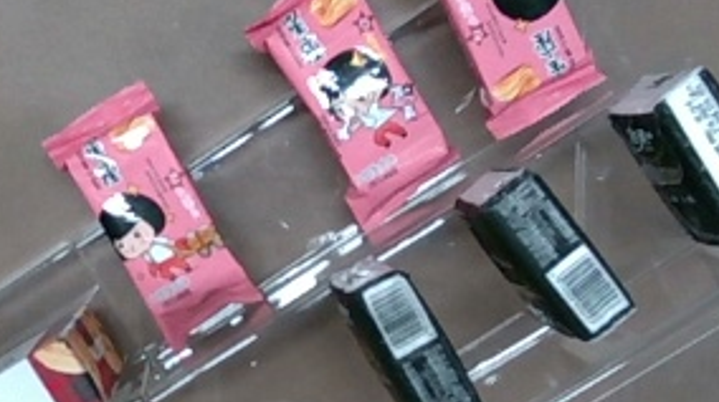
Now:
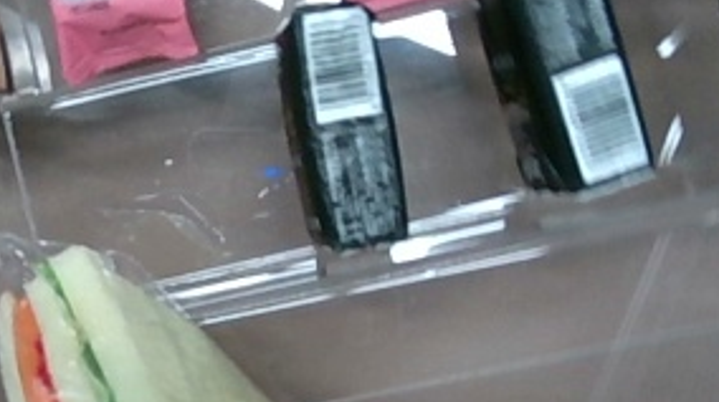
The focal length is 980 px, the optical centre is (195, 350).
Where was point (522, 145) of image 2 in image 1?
[533, 307]
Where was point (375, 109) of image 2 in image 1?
[432, 336]
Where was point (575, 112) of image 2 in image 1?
[568, 290]
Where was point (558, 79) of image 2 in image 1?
[549, 274]
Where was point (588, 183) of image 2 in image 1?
[593, 332]
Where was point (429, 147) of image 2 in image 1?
[445, 285]
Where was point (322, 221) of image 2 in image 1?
out of view
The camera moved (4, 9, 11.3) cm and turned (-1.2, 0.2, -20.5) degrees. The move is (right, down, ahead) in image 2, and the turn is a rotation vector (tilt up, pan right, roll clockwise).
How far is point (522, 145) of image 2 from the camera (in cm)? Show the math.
Same point in image 1: (533, 307)
Lens distortion: small
With the camera's turn undone = (533, 307) rotated by (1.2, -0.2, 20.5) degrees = (526, 407)
Shift in y = 407 − 145 = 262 px
Pixels from centre = 407 − 350 = 57 px
Depth = (focal length × move down − pixels from centre × move ahead) ÷ shift = (980 × 9 − 57 × 11.3) ÷ 262 = (8820 − 644.1) ÷ 262 = 8175.9 ÷ 262 = 31.2 cm
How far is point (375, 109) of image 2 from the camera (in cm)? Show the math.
Same point in image 1: (432, 336)
Lens distortion: small
With the camera's turn undone = (432, 336) rotated by (1.2, -0.2, 20.5) degrees = (422, 399)
Shift in y = 399 − 109 = 290 px
Pixels from centre = 399 − 350 = 49 px
Depth = (focal length × move down − pixels from centre × move ahead) ÷ shift = (980 × 9 − 49 × 11.3) ÷ 290 = (8820 − 553.7) ÷ 290 = 8266.3 ÷ 290 = 28.5 cm
